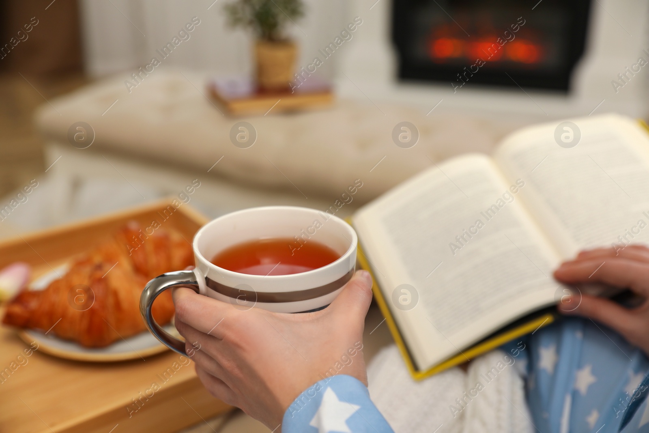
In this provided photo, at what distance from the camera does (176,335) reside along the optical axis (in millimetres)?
552

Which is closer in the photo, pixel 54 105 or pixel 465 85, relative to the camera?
pixel 54 105

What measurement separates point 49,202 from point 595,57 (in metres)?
2.28

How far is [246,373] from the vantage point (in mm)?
349

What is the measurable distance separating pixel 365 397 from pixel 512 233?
366 millimetres

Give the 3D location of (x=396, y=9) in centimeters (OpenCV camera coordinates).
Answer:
(35, -100, 248)

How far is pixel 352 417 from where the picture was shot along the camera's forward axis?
0.32 m

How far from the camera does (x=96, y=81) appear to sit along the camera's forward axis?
10.7 feet

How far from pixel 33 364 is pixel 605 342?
0.60 m

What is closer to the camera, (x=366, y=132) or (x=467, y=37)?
(x=366, y=132)

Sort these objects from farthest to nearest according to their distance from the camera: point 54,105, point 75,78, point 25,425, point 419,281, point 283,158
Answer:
point 75,78, point 54,105, point 283,158, point 419,281, point 25,425

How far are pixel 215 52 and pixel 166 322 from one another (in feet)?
9.40

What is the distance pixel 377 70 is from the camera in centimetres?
258

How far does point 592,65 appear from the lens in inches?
88.0

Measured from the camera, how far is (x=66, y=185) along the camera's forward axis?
1.52 m

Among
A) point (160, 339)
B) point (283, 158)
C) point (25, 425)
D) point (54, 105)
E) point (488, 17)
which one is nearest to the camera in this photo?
point (160, 339)

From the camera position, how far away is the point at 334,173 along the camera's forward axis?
1159mm

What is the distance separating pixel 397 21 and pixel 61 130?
1.70 meters

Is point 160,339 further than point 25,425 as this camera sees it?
No

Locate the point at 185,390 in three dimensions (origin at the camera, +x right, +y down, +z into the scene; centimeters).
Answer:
(-13, 16, 48)

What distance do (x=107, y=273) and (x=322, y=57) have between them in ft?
8.54

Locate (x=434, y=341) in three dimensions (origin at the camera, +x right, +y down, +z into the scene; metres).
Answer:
(0.12, 0.14, 0.57)

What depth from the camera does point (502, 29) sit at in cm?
247
